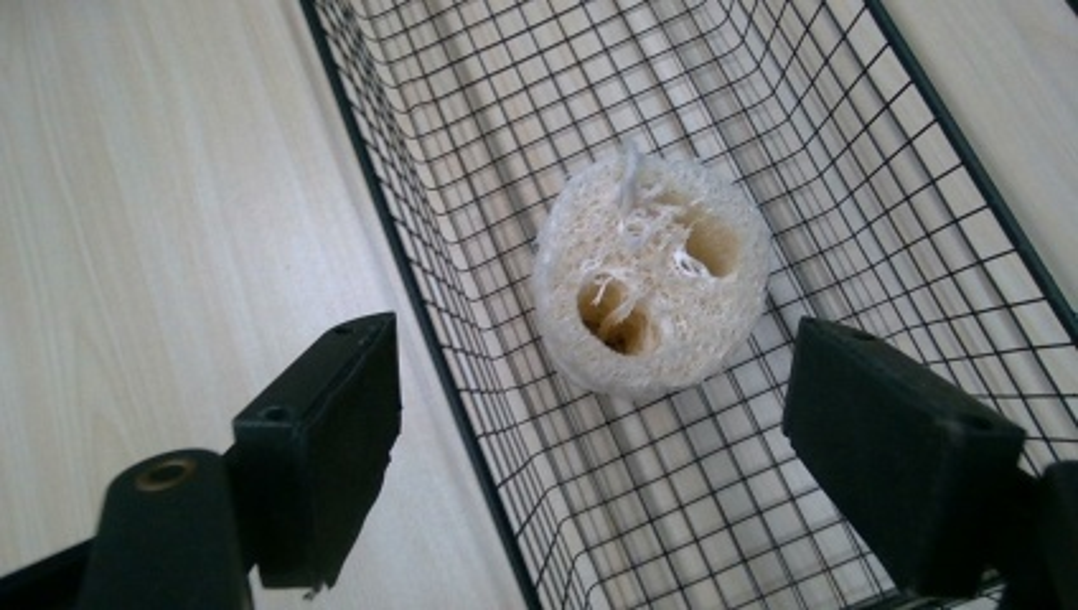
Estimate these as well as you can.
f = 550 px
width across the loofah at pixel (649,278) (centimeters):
5.9
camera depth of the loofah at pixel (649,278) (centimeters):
14.0
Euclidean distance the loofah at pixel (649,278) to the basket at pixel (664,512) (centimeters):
10.9
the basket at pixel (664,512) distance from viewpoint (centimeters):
20.6
